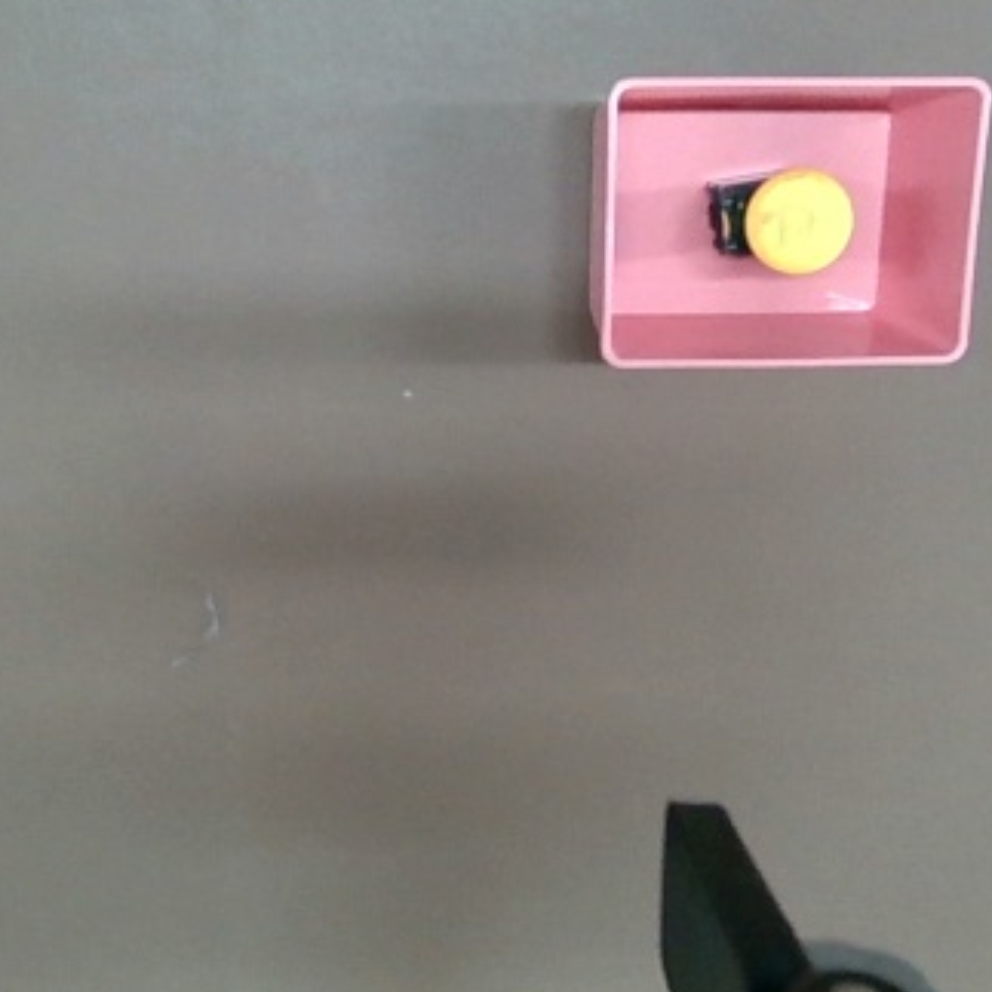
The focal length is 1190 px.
Placing a thin print of this photo face up on a lightbox and looking down, which side would the yellow button at pixel column 803, row 210 appear on: left or right? Right.
To set a sponge in the opposite half of the image from the part of the pink box at pixel column 674, row 302, should the robot put it in the left or right half? Left.
